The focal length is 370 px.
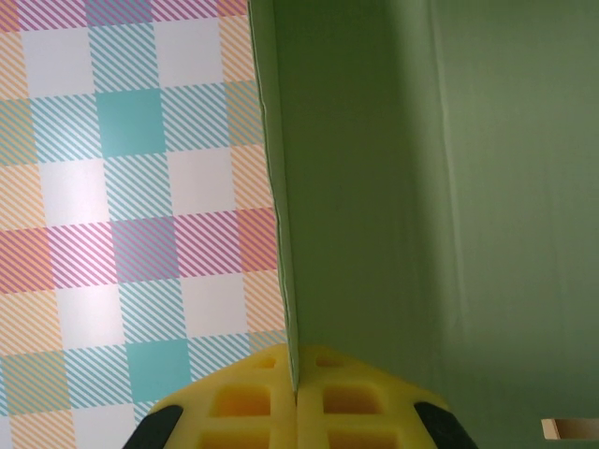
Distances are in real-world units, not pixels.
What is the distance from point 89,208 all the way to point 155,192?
9.6cm

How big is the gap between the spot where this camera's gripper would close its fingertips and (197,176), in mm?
448

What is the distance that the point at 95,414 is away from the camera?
52.6 centimetres

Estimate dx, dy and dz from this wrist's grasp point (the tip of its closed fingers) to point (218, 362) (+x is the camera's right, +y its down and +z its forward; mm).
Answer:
(-109, 160, 431)

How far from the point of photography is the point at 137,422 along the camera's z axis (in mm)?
527

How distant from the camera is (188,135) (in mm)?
504

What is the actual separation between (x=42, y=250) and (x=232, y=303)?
0.908ft

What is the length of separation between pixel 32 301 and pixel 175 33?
0.425 metres

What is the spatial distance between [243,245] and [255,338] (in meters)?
0.133

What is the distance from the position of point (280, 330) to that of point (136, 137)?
0.336m

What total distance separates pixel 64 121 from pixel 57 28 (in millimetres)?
124

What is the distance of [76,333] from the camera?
0.518 metres

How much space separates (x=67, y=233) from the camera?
1.672 feet

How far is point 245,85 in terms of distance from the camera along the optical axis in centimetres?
50.1

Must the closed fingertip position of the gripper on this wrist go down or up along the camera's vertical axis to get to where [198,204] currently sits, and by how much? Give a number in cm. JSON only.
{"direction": "up", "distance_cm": 6.5}

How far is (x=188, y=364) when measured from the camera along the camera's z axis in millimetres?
523

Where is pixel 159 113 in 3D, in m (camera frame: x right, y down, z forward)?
(-0.185, -0.154, 0.502)

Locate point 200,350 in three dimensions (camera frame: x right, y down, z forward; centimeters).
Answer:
(-13.3, 17.8, 52.2)

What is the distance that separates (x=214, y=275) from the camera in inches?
20.31

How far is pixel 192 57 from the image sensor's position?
1.634 ft

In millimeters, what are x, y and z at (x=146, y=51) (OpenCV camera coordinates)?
(-201, -237, 497)
